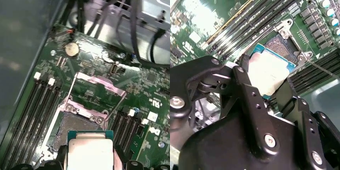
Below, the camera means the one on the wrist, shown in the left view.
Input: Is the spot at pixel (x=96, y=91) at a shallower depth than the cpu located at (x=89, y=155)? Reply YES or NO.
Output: NO
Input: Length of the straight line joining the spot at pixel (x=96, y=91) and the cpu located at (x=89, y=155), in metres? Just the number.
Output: 0.100
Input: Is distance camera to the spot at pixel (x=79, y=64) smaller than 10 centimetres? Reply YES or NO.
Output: NO
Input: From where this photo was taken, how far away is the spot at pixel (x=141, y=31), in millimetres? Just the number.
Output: 252
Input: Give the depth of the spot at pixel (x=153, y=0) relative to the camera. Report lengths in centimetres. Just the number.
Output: 15.4
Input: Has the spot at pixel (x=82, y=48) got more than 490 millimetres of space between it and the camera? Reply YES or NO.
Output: NO
